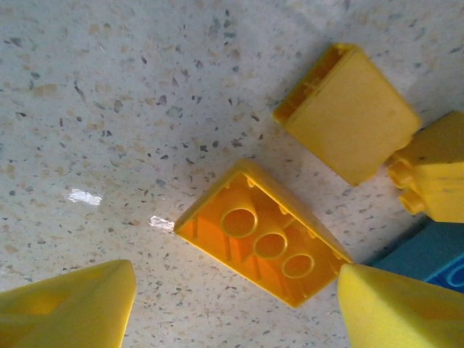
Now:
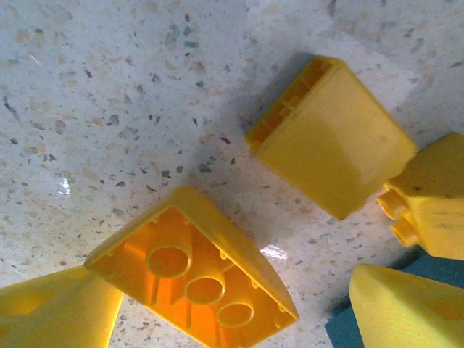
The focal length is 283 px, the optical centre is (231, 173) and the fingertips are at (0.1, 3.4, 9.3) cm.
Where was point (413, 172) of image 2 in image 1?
[418, 144]
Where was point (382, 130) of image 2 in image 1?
[391, 105]
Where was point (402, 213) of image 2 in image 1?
[409, 183]
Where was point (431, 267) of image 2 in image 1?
[434, 236]
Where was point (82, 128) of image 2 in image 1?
[135, 107]
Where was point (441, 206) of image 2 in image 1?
[444, 172]
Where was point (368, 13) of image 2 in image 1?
[378, 6]
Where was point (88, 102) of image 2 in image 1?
[142, 85]
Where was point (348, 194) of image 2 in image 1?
[361, 163]
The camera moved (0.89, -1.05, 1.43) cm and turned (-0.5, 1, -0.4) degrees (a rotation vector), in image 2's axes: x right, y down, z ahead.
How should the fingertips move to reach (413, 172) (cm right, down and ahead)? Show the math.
Same point in image 1: (418, 144)
Lens distortion: small
Without the rotation = (418, 144) rotated by (0.5, -1, 0.4) degrees = (411, 143)
Disparity in y = 143 - 172 = -29 px
Pixels from centre = 143 - 173 = -30 px
Depth = (focal length * move down - pixels from centre * move ahead) / disparity = (283 * (-1.05) - (-30) * 1.43) / (-29) = (-297.15 - (-42.9)) / (-29) = -254.25 / (-29) = 8.8 cm
Right of the camera = (x - centre x) * depth / focal length = (413 - 231) * 8.8 / 283 = 5.7 cm
Down from the camera = (y - centre y) * depth / focal length = (172 - 173) * 8.8 / 283 = 0.0 cm
Offset = (right, down, depth) - fingertips = (5.7, 0.0, 8.8) - (0.1, 3.4, 9.3) = (5.6, -3.4, -0.5) cm
Is that point where the fingertips would close? no
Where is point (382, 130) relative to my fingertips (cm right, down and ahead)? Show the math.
Same point in image 1: (391, 105)
Lens distortion: small
Without the rotation = (391, 105) rotated by (0.5, -1, 0.4) degrees = (385, 104)
Disparity in y = 104 - 130 = -26 px
Pixels from centre = 104 - 173 = -69 px
Depth = (focal length * move down - pixels from centre * move ahead) / disparity = (283 * (-1.05) - (-69) * 1.43) / (-26) = (-297.15 - (-98.67)) / (-26) = -198.48 / (-26) = 7.6 cm
Right of the camera = (x - centre x) * depth / focal length = (382 - 231) * 7.6 / 283 = 4.1 cm
Down from the camera = (y - centre y) * depth / focal length = (130 - 173) * 7.6 / 283 = -1.2 cm
Offset = (right, down, depth) - fingertips = (4.1, -1.2, 7.6) - (0.1, 3.4, 9.3) = (4.0, -4.6, -1.7) cm
Is that point where the fingertips would close? no
